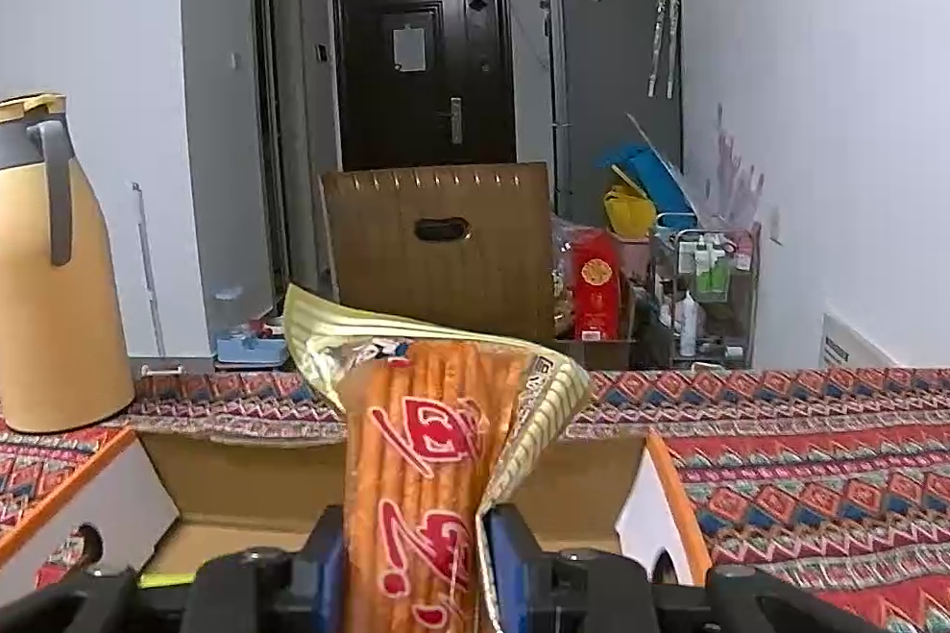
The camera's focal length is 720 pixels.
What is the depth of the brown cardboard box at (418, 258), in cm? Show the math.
True size ≈ 37.5 cm
Edge pixels: (333, 262), (553, 252)
Size in pixels = √((553 - 333)² + (262 - 252)²) = 220 px
Depth = focal length × true size / size in pixels = 720 × 37.5 / 220 = 122.7 cm
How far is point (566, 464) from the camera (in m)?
0.40
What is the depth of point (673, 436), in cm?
54.2
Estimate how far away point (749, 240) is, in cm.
190.9
